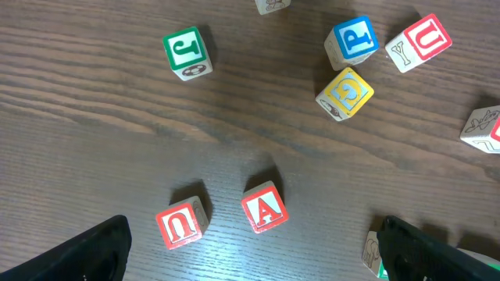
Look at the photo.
Input: In 'from the camera, the block near (424, 39) is on the ___ of the wooden cube near (183, 221)', which option is correct, left or right?
Output: right
Input: Trading the positions of the wooden cube near (183, 221) and the block near (424, 39), which of them, the wooden cube near (183, 221) or the block near (424, 39), moves to the right?
Output: the wooden cube
